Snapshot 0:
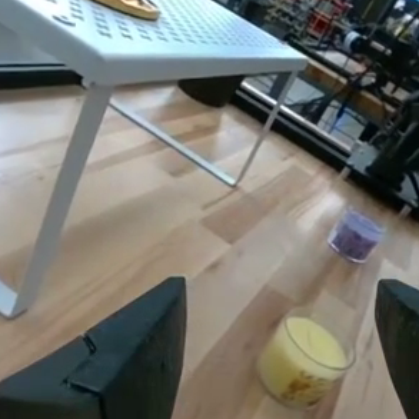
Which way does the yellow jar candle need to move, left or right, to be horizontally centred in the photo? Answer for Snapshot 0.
left
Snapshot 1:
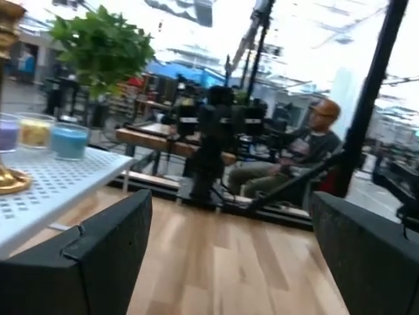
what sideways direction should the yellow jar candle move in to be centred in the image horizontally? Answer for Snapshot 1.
right
